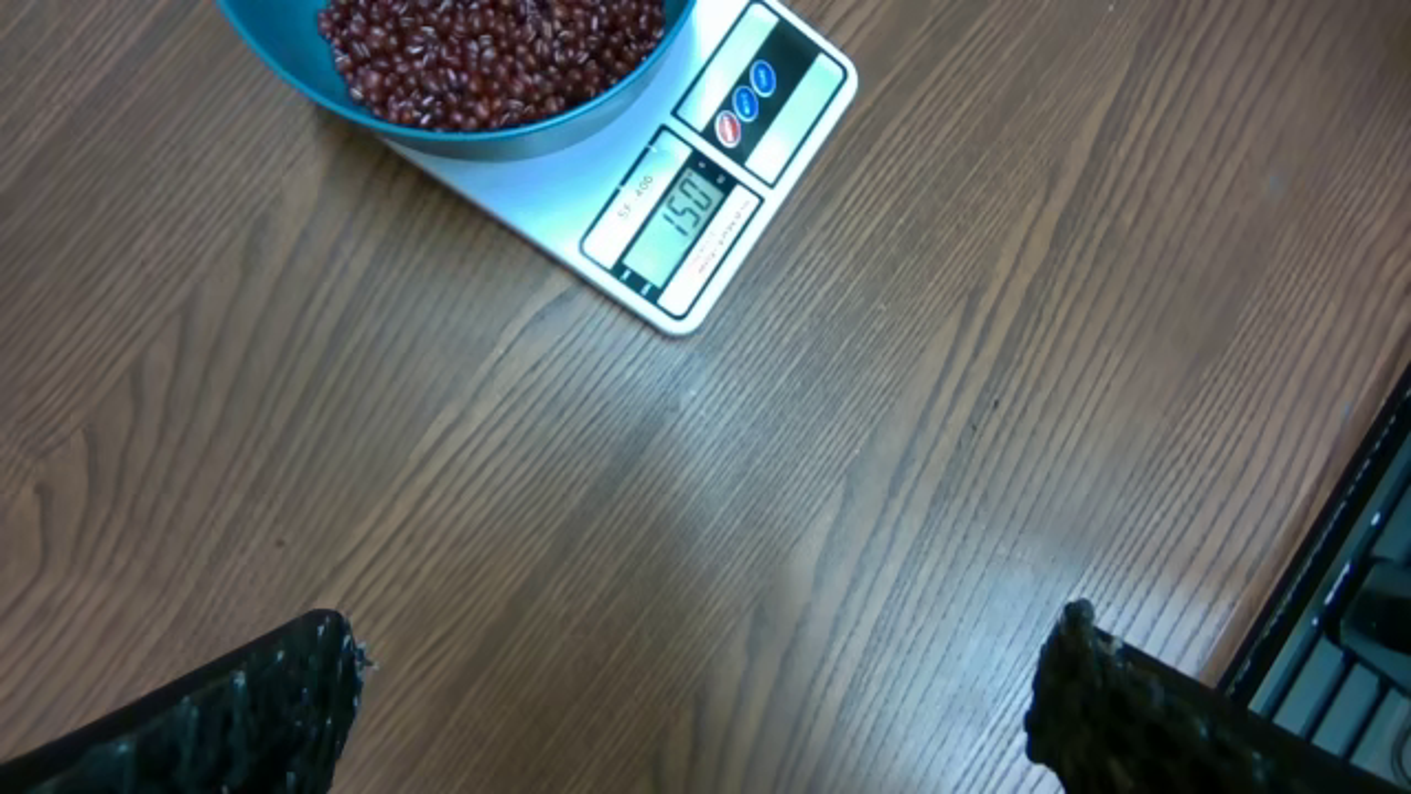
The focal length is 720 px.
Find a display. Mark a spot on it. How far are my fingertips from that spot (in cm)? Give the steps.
Where the fingertips would meet: at (700, 652), depth ≈ 9.5 cm
Display: at (684, 212), depth ≈ 31.3 cm
Ahead = object depth - fingertip depth = 31.3 - 9.5 = 21.8 cm
Right of the fingertips ≈ -0.9 cm
Down from the fingertips ≈ -11.5 cm
Distance = √(ahead² + right² + down²) = √(21.8² + (-0.9)² + (-11.5)²) = 24.7 cm
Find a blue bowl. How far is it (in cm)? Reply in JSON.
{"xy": [556, 133], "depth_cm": 24.9}
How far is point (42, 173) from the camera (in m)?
0.31
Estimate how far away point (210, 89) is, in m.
0.32
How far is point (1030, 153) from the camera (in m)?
0.35
